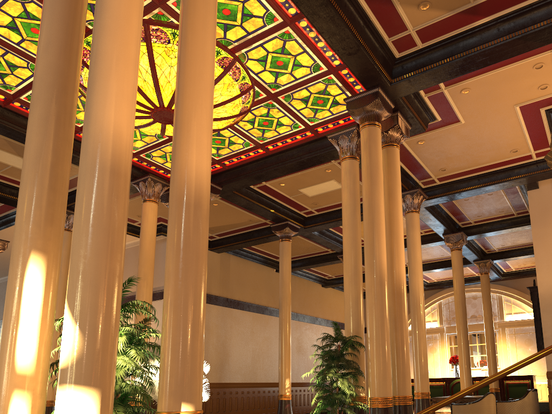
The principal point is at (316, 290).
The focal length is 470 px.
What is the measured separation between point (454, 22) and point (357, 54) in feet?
4.75

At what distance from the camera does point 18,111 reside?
28.1 ft

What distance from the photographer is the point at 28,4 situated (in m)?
6.27

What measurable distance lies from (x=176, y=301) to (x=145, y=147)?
7.40 metres

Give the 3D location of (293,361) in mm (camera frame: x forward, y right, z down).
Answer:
(20081, -788, 3062)

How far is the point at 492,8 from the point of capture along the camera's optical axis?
654 centimetres

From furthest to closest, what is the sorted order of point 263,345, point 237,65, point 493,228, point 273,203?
point 263,345, point 493,228, point 273,203, point 237,65

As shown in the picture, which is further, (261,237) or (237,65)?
(261,237)

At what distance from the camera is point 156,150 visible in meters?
10.1

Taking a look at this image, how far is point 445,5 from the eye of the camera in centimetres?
646

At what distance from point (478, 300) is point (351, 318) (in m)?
16.5

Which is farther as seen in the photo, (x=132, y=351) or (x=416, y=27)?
(x=416, y=27)

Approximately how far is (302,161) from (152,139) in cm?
314

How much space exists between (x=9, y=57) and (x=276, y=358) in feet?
45.3

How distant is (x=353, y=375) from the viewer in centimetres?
778

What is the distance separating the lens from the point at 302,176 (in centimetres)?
1158

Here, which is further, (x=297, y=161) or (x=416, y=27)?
(x=297, y=161)

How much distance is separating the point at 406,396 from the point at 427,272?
13.5 meters

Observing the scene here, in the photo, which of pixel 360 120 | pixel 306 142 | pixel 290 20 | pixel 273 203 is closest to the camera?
pixel 290 20

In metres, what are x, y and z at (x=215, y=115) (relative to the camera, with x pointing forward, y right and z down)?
(8.12, -1.72, -3.04)

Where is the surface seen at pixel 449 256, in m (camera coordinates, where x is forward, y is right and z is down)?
(19.06, 5.53, -1.39)

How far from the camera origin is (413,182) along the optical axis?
11.9 metres

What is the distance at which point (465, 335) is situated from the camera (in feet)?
47.9
